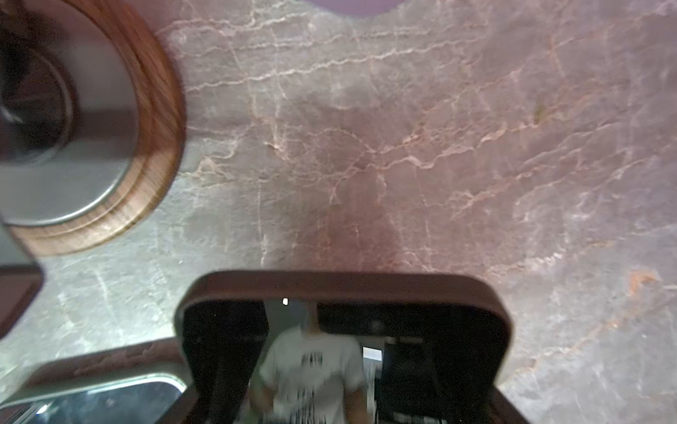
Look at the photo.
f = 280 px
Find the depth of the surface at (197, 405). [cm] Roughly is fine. 6 centimetres from the camera.
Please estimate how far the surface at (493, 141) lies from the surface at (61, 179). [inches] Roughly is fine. That's roughly 7 inches.
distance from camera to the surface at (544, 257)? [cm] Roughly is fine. About 14 centimetres from the camera.
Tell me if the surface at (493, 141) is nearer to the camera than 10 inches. Yes.
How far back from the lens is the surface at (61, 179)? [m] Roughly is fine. Approximately 0.09 metres.
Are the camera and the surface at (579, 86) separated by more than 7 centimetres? Yes.
